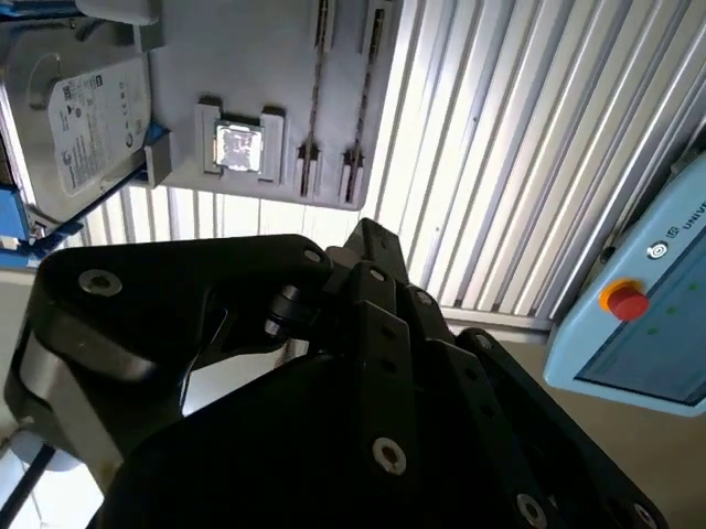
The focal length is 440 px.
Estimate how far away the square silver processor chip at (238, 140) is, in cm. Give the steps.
Actual span ≈ 3.6 cm
Edge pixels: (237, 171), (240, 124)
Apparent span = √((240 - 237)² + (171 - 124)²) = 47 px
Depth = focal length × actual span / apparent span = 440 × 3.6 / 47 = 33.7 cm
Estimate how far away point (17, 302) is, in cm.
43.3
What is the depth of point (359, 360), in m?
0.081
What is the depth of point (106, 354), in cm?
6.7
